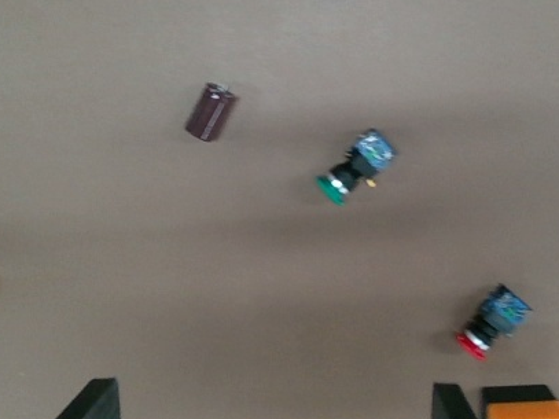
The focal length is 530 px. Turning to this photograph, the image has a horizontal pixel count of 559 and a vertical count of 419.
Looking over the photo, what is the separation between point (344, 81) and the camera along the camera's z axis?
513 millimetres

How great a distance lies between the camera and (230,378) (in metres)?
0.609

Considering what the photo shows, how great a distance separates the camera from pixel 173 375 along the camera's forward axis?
24.17 inches

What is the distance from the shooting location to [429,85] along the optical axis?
0.506 m

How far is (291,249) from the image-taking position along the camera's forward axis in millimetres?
562

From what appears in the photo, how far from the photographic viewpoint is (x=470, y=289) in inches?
21.87

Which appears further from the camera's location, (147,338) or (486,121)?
(147,338)

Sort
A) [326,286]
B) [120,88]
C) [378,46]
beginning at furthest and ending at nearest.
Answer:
[326,286] > [120,88] > [378,46]

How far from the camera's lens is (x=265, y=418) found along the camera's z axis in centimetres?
61.8

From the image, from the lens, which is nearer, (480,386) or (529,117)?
(529,117)

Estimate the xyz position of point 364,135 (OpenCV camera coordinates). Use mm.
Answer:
(85, -73, 522)

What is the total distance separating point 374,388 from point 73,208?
1.254 feet

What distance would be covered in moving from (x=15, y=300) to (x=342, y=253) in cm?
36.5

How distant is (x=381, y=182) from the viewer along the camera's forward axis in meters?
0.535

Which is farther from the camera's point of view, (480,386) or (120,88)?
(480,386)

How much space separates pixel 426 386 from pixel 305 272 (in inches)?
7.55

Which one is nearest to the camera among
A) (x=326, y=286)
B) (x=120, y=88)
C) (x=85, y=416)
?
(x=85, y=416)

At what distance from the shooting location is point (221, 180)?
550mm

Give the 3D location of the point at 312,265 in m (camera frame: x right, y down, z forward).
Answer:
(0.036, 0.060, 0.565)

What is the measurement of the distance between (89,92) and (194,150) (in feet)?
0.385

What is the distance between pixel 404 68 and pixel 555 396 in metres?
0.390

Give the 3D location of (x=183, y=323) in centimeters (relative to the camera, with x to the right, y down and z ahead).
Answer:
(-10.5, 12.6, 59.6)

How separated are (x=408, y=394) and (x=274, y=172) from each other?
295mm
